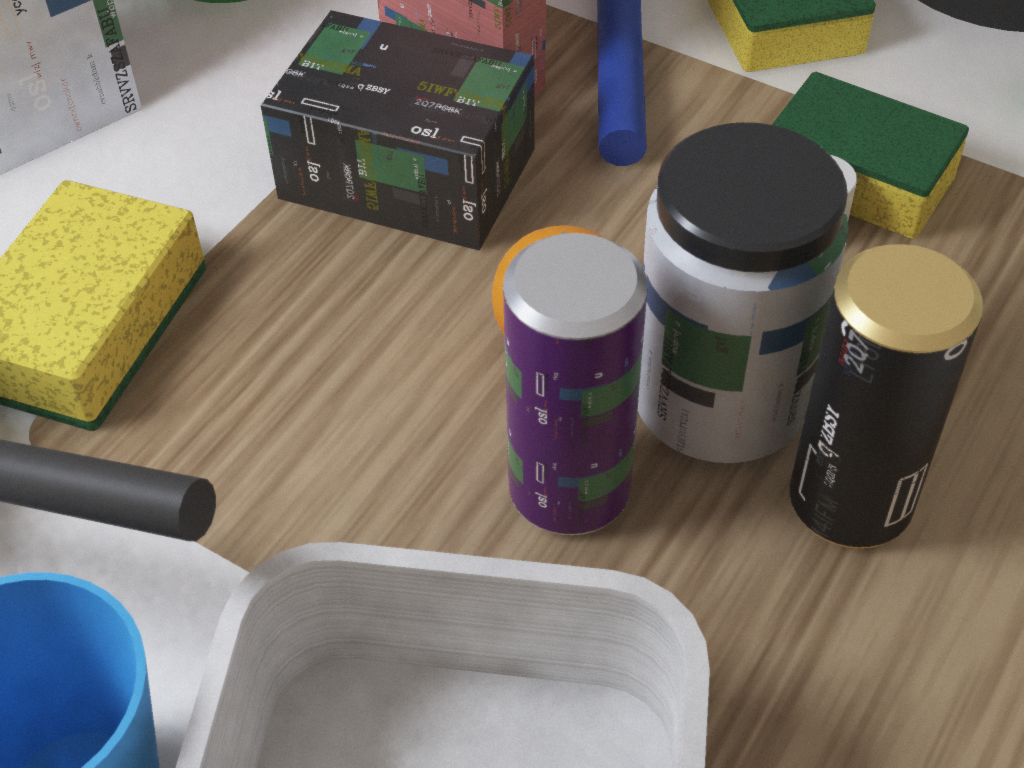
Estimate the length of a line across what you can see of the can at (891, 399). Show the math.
Physical size: about 5.2 cm
Edge pixels: (815, 373), (946, 418)
Size in the image = sqrt((946 - 815)^2 + (418 - 373)^2) = 139 px
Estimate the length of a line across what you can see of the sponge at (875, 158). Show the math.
Physical size: about 9.4 cm
Edge pixels: (774, 121), (949, 185)
Size in the image = sqrt((949 - 774)^2 + (185 - 121)^2) = 186 px
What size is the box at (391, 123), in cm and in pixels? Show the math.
Physical size: about 13.7 cm
Edge pixels: (270, 92), (528, 158)
Size in the image = sqrt((528 - 270)^2 + (158 - 92)^2) = 266 px
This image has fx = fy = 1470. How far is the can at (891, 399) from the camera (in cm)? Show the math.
Distance from the camera = focal length * physical size / size in the image = 1470 * 5.2 / 139 = 55.0 cm
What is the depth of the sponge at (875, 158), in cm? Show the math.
Distance from the camera = focal length * physical size / size in the image = 1470 * 9.4 / 186 = 74.3 cm
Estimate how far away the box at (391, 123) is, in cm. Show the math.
Distance from the camera = focal length * physical size / size in the image = 1470 * 13.7 / 266 = 75.7 cm
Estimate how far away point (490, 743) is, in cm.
56.1
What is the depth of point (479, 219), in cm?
71.8
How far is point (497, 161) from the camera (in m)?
0.721
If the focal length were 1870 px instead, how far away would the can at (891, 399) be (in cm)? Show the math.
Distance from the camera = focal length * physical size / size in the image = 1870 * 5.2 / 139 = 70.0 cm
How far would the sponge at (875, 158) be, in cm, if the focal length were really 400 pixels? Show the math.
Distance from the camera = focal length * physical size / size in the image = 400 * 9.4 / 186 = 20.2 cm
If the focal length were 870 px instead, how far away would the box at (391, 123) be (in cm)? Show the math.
Distance from the camera = focal length * physical size / size in the image = 870 * 13.7 / 266 = 44.8 cm
